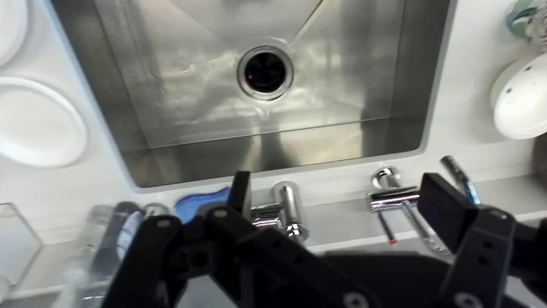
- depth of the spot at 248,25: 0.604 meters
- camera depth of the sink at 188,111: 0.684 meters
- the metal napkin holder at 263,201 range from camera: not found
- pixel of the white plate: 8,30
